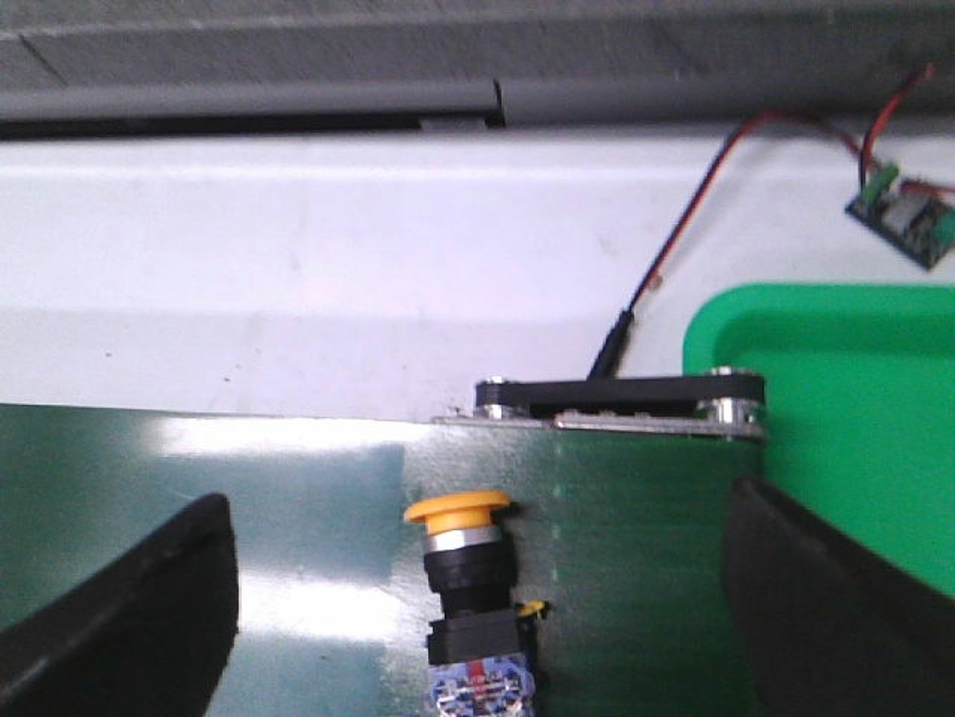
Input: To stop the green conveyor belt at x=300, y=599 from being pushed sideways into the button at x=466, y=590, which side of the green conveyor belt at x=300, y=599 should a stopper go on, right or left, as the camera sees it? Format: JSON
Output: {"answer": "right"}
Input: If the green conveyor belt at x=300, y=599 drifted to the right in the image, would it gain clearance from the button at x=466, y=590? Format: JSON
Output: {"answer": "no"}
